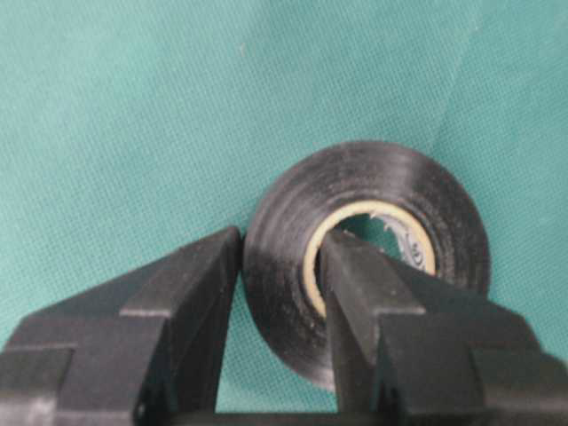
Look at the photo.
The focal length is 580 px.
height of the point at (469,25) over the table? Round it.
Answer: 0 centimetres.
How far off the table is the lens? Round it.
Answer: 17 centimetres.
